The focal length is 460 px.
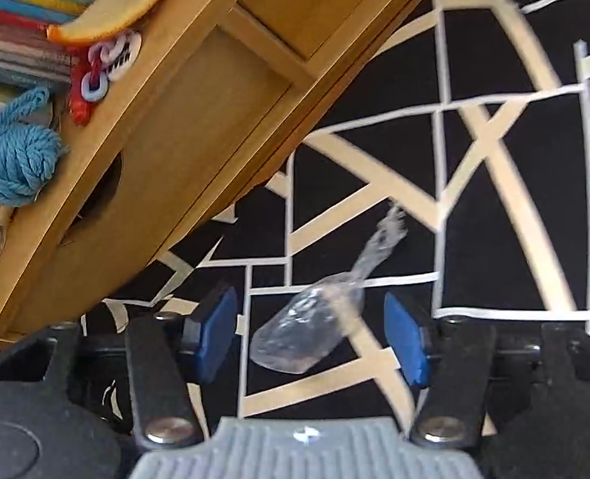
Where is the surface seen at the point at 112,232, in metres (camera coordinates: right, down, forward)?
(-0.103, -0.002, 0.250)

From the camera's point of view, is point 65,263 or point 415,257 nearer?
point 415,257

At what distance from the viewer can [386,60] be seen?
0.216 meters

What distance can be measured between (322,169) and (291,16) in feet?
0.258

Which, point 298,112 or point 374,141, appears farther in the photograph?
point 298,112

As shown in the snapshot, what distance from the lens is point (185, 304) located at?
255 millimetres

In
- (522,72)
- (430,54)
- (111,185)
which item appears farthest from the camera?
(111,185)

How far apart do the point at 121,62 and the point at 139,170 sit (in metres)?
0.056

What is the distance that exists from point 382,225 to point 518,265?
6.1cm

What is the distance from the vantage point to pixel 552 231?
163 millimetres

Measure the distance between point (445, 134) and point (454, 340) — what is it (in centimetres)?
13.4

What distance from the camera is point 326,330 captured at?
204mm

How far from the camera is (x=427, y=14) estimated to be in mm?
205

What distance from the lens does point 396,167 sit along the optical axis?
20.5 centimetres

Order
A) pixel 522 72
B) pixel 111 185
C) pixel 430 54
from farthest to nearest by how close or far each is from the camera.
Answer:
1. pixel 111 185
2. pixel 430 54
3. pixel 522 72

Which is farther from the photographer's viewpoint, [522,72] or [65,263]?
[65,263]

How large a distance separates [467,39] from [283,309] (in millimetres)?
150

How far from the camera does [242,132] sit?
0.249 metres

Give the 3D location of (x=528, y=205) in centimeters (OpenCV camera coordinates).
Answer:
(9.3, -1.2, 17.0)

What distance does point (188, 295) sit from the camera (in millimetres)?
255

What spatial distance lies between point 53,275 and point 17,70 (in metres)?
0.119

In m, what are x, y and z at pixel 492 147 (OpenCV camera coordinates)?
(0.083, -0.037, 0.182)

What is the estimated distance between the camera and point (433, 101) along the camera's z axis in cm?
19.9
